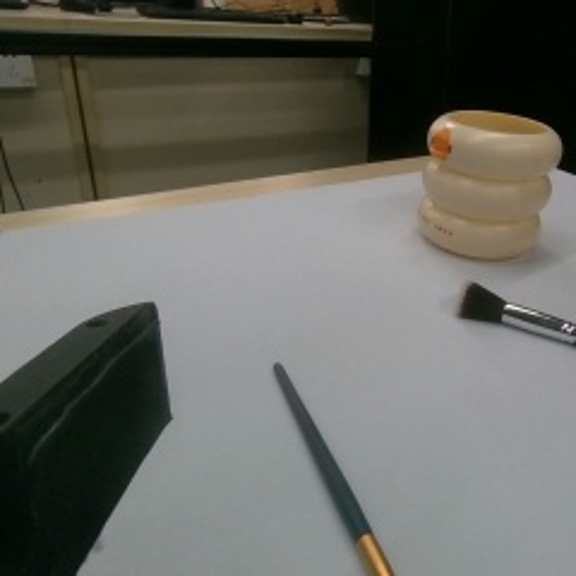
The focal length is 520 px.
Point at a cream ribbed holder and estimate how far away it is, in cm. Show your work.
Position in the image: (490, 183)
Opposite edges: (422, 177), (551, 194)
Apparent span = √((551 − 422)² + (194 − 177)²) = 130 px
Physical span ≈ 9.9 cm
Distance from the camera = focal length × physical span ÷ apparent span = 520 × 9.9 ÷ 130 = 39.6 cm
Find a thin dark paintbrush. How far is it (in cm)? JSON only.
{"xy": [327, 462], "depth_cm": 22.1}
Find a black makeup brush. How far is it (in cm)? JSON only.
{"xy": [550, 322], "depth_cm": 32.1}
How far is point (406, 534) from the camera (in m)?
0.20
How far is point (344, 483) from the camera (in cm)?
21.1
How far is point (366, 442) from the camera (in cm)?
23.6
